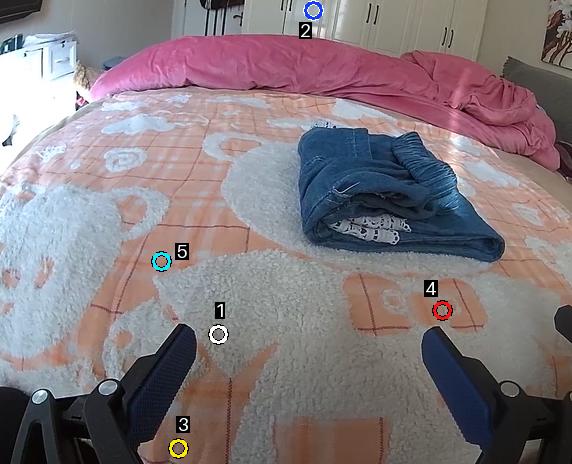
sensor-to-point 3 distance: 97 millimetres.
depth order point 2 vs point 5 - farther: Point 2.
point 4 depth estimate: 161 millimetres.
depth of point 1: 141 millimetres.
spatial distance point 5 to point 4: 191 millimetres.
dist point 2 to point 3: 2904 millimetres.
